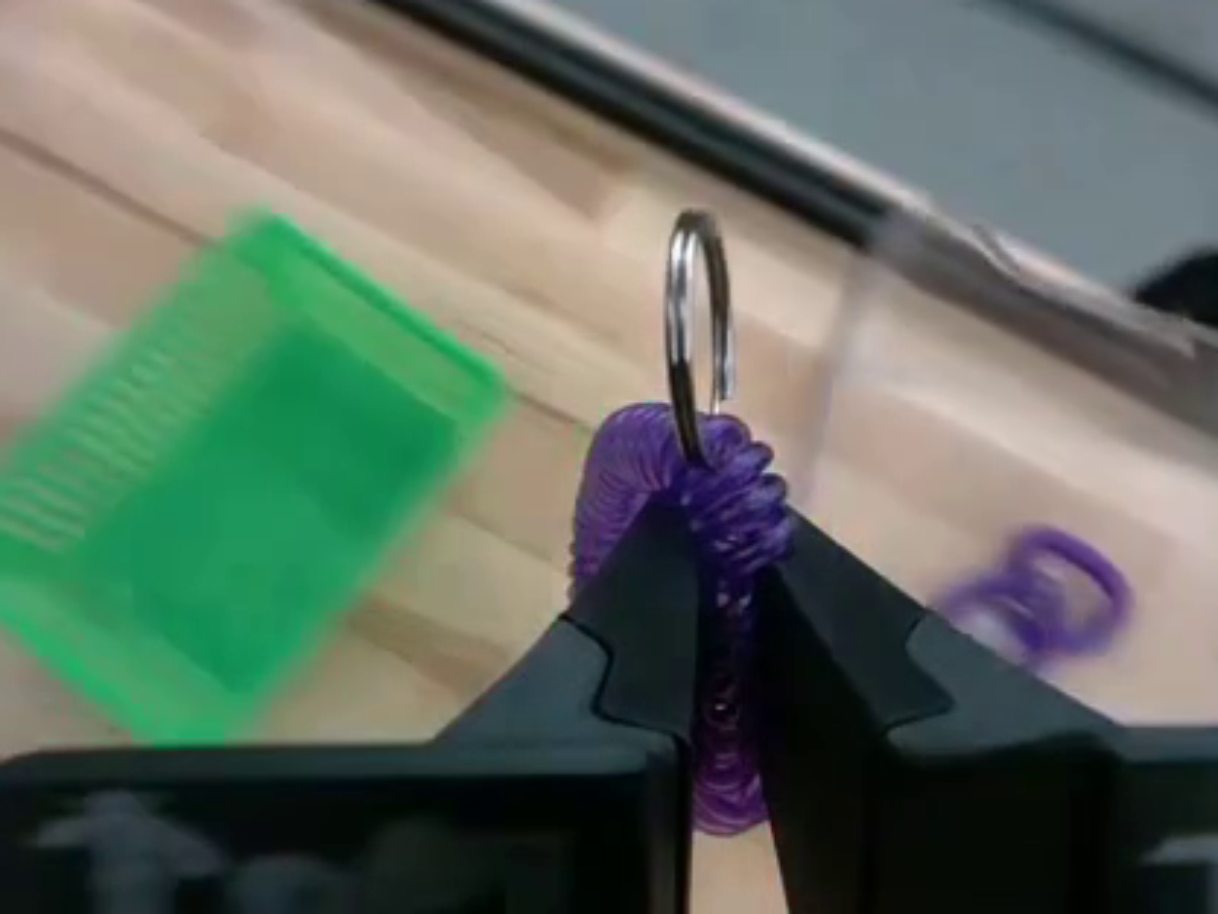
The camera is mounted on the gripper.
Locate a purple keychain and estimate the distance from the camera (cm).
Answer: [705, 521], 9.6 cm
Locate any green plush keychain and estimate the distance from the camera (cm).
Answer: Can't see any green plush keychain.
